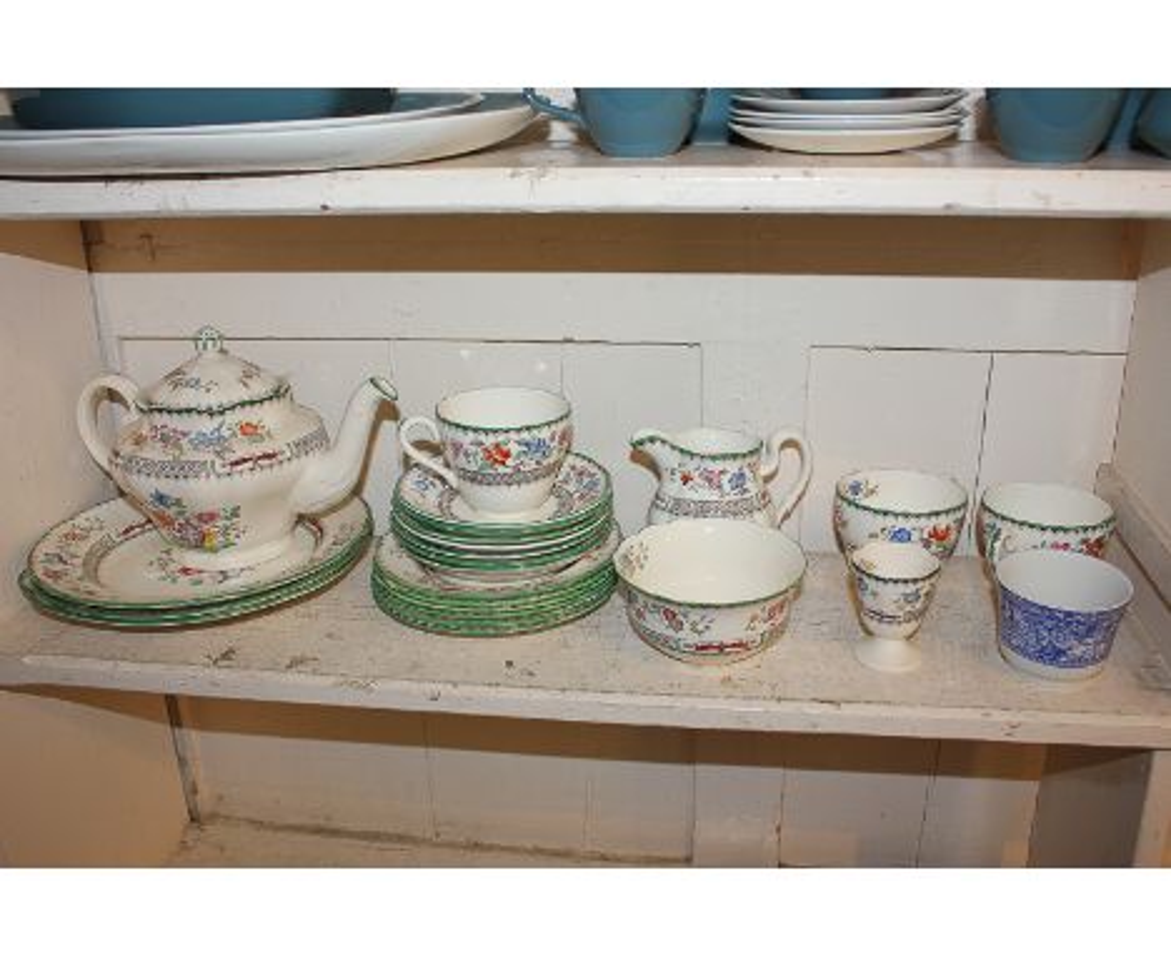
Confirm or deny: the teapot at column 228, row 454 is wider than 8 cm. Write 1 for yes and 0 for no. 1
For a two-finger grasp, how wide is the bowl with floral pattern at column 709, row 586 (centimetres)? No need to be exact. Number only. 12
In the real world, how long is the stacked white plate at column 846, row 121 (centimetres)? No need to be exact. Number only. 14
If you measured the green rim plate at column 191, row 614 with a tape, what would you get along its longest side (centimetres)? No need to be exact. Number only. 22
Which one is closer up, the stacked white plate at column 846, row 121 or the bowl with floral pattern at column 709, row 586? stacked white plate
